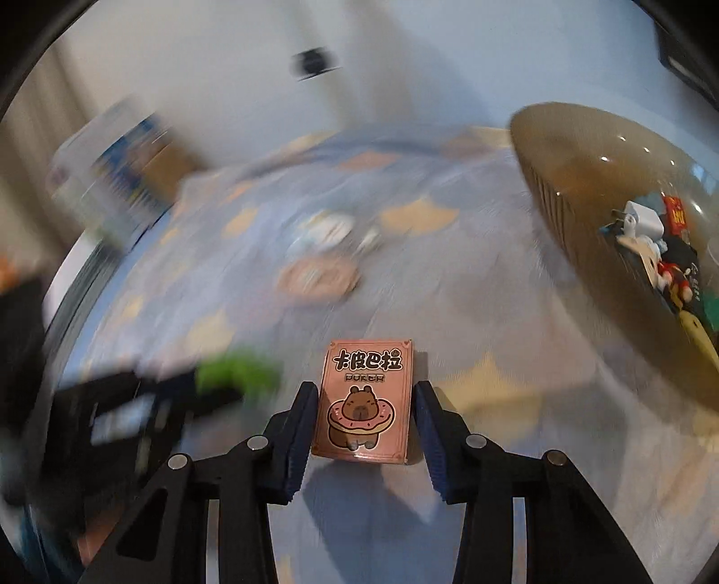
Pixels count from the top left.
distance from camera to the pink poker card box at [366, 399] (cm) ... 11.1
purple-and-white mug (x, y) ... not visible
